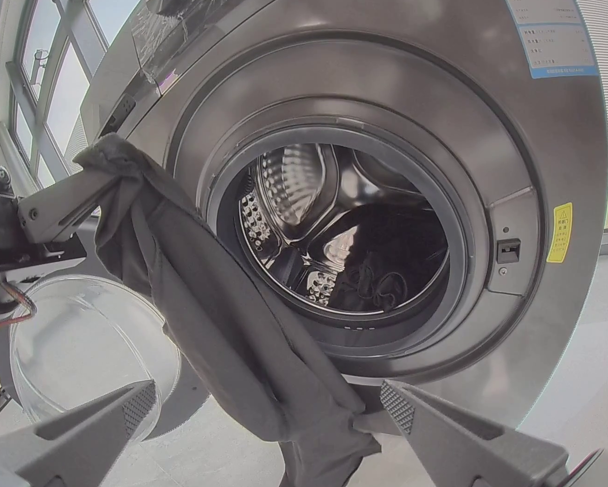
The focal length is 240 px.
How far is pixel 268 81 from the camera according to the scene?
187mm

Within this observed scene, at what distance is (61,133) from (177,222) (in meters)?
2.536

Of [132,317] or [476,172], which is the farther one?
[132,317]

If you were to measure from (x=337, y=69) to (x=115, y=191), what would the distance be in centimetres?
17.8

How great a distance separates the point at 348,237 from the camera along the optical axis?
58.7 cm

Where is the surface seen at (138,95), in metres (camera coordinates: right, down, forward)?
(-0.187, -0.181, 0.218)

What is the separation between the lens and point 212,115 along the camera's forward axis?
22.1cm

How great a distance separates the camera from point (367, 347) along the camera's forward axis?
0.330 meters

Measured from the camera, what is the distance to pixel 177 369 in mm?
341

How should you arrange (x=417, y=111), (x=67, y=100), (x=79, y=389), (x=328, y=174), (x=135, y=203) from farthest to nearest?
(x=67, y=100) > (x=328, y=174) > (x=79, y=389) > (x=417, y=111) > (x=135, y=203)

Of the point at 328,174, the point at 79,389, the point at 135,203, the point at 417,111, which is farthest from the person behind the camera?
the point at 328,174

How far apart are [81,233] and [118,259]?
22.3 centimetres

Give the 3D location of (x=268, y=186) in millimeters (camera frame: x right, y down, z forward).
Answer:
(-86, -145, 598)

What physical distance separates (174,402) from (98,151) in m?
0.446

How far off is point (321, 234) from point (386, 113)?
1.463ft

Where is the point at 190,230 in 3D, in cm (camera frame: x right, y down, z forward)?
(-6.6, -0.8, 13.2)

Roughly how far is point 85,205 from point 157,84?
192mm

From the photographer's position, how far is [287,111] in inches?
7.86

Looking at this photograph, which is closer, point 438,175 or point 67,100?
point 438,175

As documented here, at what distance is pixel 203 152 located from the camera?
0.820 feet

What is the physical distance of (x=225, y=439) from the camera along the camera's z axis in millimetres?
529

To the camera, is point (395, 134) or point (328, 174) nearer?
point (395, 134)

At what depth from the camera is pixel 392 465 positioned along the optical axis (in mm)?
380
